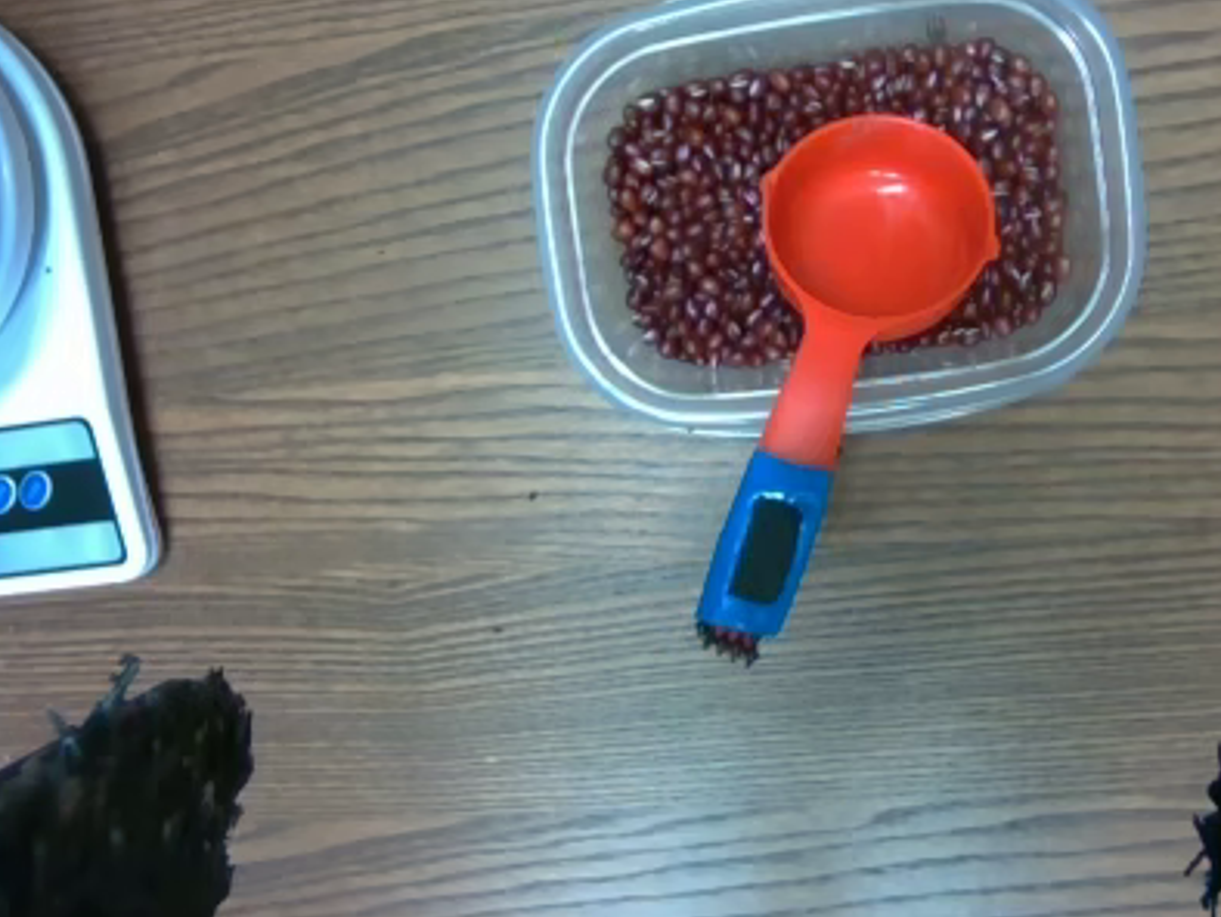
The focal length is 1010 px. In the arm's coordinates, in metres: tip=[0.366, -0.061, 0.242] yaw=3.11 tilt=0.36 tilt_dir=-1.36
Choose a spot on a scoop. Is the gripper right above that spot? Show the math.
Scoop: pixel (881, 202)
Spot straight below the gripper: (806, 451)
Offset right in the image ≈ 0.019 m
Offset up in the image ≈ 0.067 m
Image right, in the arm's axes = (cos(yaw), sin(yaw)) = (cos(3.11), sin(3.11)) = (-1.000, 0.032)
Image up, in the arm's axes = (-sin(yaw), cos(yaw)) = (-0.032, -1.000)
Move = offset right · image right + offset up · image up = 0.019 · (-1.000, 0.032) + 0.067 · (-0.032, -1.000) = (-0.021, -0.066) m
Goal = tip + move = (0.366, -0.061) + (-0.021, -0.066) = (0.345, -0.127) m
Length of the move = √((-0.021)² + (-0.066)²) = 0.069 m
Lined up (within 0.02 m)? 0.069 ≥ 0.02, so no
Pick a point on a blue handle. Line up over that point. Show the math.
Blue handle: pixel (763, 552)
Spot straight below the gripper: (806, 451)
Offset right in the image ≈ -0.010 m
Offset up in the image ≈ -0.025 m
Image right, in the arm's axes = (cos(yaw), sin(yaw)) = (cos(3.11), sin(3.11)) = (-1.000, 0.032)
Image up, in the arm's axes = (-sin(yaw), cos(yaw)) = (-0.032, -1.000)
Move = offset right · image right + offset up · image up = -0.010 · (-1.000, 0.032) + (-0.025) · (-0.032, -1.000) = (0.011, 0.025) m
Goal = tip + move = (0.366, -0.061) + (0.011, 0.025) = (0.377, -0.036) m
Length of the move = √(0.011² + 0.025²) = 0.027 m
Lined up before the move (within 0.02 m)? 0.027 ≥ 0.02, so no
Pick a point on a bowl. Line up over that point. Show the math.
Bowl: pixel (810, 13)
Spot straight below the gripper: (806, 451)
Offset right in the image ≈ -0.001 m
Offset up in the image ≈ 0.115 m
Image right, in the arm's axes = (cos(yaw), sin(yaw)) = (cos(3.11), sin(3.11)) = (-1.000, 0.032)
Image up, in the arm's axes = (-sin(yaw), cos(yaw)) = (-0.032, -1.000)
Move = offset right · image right + offset up · image up = -0.001 · (-1.000, 0.032) + 0.115 · (-0.032, -1.000) = (-0.003, -0.115) m
Goal = tip + move = (0.366, -0.061) + (-0.003, -0.115) = (0.363, -0.176) m
Length of the move = √((-0.003)² + (-0.115)²) = 0.115 m
Lined up before the move (within 0.02 m)? 0.115 ≥ 0.02, so no
